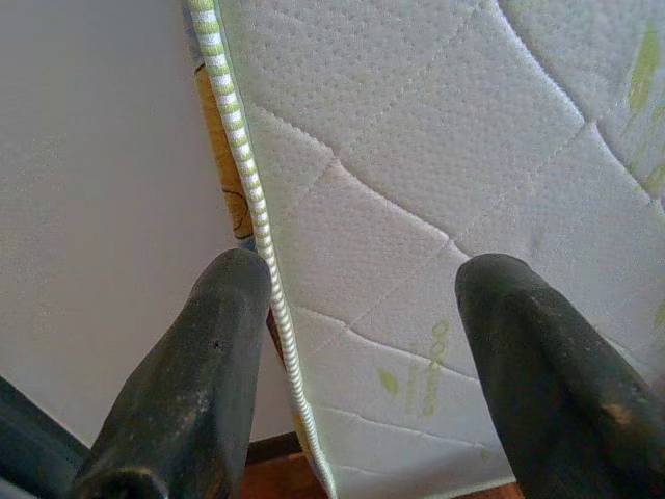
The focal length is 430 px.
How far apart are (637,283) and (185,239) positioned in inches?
15.55

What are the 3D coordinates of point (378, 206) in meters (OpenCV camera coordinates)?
(0.021, -0.022, 0.222)

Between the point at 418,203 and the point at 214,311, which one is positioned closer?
the point at 214,311

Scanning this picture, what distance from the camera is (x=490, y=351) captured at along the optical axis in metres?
0.09

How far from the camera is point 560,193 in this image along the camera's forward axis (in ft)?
0.81

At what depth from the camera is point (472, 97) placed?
7.37 inches

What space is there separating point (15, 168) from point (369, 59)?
304 millimetres

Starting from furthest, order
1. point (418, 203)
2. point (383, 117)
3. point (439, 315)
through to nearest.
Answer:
1. point (439, 315)
2. point (418, 203)
3. point (383, 117)

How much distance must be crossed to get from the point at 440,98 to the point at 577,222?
0.15m

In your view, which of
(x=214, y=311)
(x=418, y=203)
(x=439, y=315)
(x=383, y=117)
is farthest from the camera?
(x=439, y=315)

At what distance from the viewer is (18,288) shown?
1.333 feet

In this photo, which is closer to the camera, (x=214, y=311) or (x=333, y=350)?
(x=214, y=311)

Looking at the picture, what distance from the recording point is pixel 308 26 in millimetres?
155

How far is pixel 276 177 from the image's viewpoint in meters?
0.20

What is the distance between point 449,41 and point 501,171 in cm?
8.0

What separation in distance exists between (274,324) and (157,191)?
0.17 m

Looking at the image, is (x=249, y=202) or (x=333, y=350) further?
(x=333, y=350)

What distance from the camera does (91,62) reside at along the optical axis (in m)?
0.28

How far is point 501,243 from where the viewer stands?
265 mm

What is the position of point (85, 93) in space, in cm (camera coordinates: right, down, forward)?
(-17.6, -10.9, 29.3)

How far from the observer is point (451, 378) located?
15.40 inches

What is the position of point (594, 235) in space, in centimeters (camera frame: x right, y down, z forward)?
(17.2, -0.9, 28.3)
